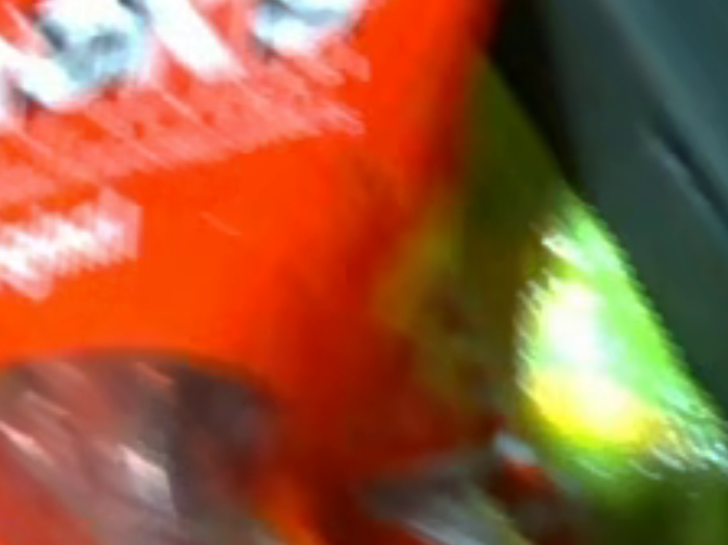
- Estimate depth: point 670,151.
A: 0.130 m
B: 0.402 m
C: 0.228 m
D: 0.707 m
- A
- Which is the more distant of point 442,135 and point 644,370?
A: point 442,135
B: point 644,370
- B
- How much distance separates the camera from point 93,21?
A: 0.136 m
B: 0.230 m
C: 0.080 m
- A
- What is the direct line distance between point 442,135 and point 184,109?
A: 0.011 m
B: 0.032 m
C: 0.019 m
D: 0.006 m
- B
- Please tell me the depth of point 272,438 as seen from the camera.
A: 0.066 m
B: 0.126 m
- B
